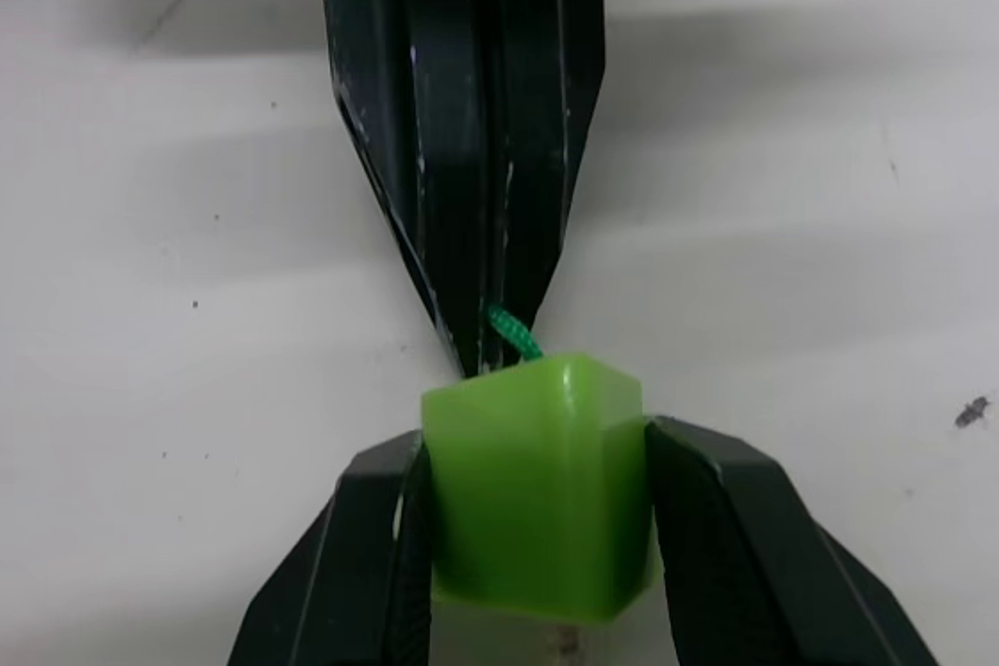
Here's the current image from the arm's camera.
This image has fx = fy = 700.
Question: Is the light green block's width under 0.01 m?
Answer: no

